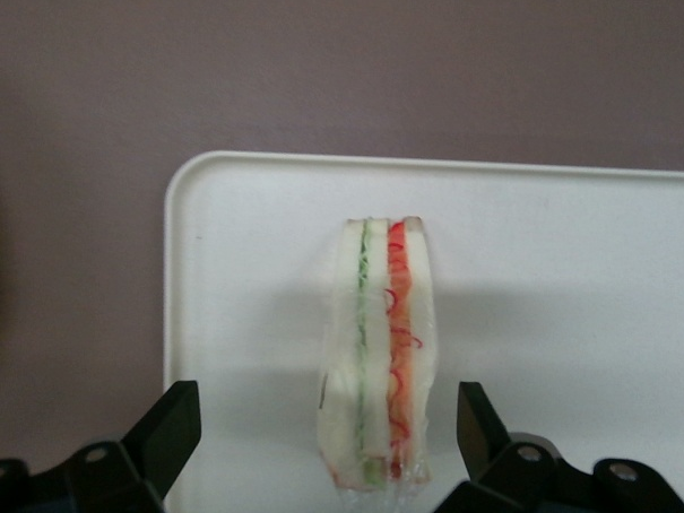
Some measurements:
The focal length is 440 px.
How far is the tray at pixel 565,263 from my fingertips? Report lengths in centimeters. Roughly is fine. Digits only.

18

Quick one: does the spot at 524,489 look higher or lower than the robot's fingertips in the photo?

lower

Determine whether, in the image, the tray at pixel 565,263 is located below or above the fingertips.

above

